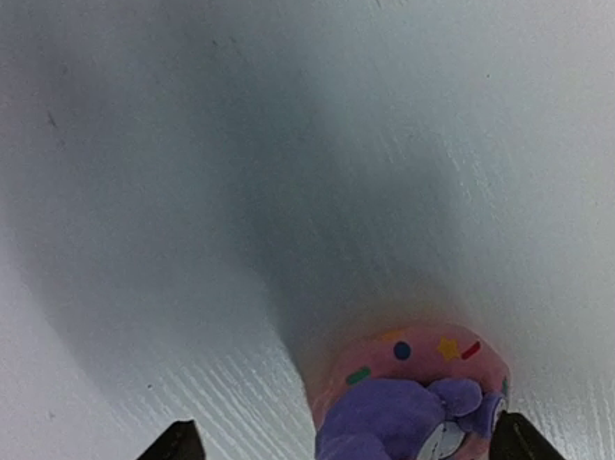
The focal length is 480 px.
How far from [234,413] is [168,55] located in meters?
0.110

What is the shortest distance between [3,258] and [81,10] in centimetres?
7.8

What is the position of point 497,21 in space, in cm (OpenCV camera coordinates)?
(5.5, -6.1, 12.4)

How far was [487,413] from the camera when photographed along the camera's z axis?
0.119 meters

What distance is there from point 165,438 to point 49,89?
0.321 feet

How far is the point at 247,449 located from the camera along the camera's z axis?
151 mm

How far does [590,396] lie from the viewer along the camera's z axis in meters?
0.159

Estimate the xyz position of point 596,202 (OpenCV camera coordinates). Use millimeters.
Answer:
(96, -8, 140)

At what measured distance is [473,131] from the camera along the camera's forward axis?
0.432 feet

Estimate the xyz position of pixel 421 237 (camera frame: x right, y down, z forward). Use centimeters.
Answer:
(3.3, 0.2, 13.8)

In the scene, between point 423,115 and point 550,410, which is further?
point 550,410

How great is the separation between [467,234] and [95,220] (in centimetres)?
11.0

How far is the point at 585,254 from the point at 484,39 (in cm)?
8.0

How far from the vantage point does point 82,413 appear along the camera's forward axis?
0.471 ft

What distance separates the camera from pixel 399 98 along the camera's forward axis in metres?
0.128

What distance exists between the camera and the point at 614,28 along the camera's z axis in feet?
0.416

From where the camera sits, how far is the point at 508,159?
5.30 inches

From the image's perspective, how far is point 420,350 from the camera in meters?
0.126

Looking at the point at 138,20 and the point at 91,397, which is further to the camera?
the point at 91,397

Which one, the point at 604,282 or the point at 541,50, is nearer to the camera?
the point at 541,50

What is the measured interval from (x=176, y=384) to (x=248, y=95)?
9.0 cm
